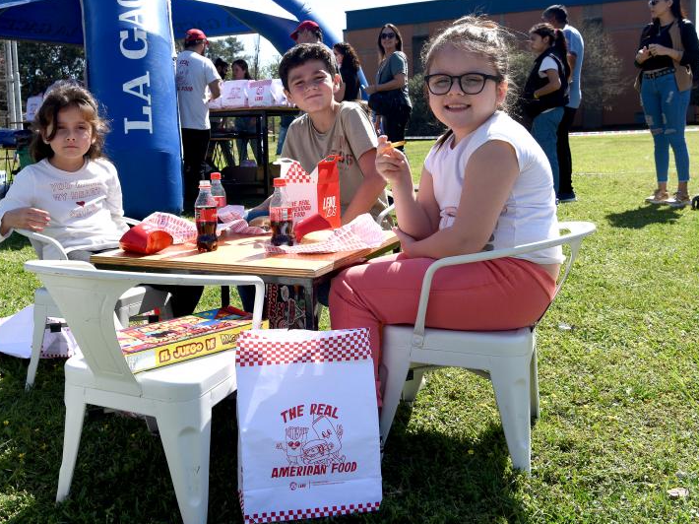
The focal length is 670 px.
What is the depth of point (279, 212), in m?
2.62
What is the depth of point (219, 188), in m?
2.99
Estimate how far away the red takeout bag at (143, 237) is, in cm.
259.8
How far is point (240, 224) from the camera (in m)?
3.07
